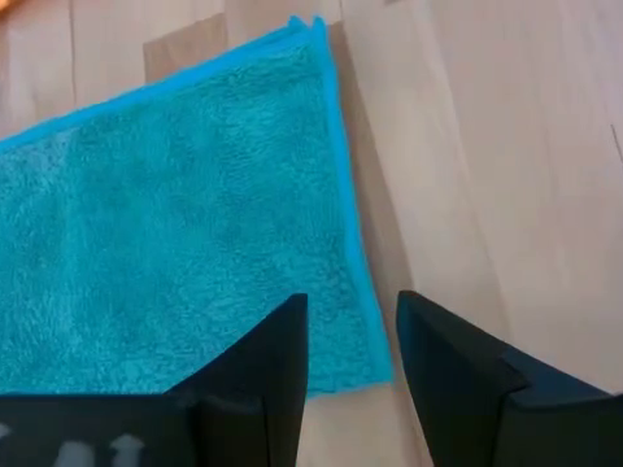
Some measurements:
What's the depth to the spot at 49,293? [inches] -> 7.7
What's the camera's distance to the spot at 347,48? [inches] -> 7.0
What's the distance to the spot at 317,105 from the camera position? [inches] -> 6.8
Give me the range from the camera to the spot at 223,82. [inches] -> 7.3
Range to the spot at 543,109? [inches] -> 6.0
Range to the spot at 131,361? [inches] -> 7.0
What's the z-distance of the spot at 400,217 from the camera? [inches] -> 6.4
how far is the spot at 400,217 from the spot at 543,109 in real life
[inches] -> 2.5
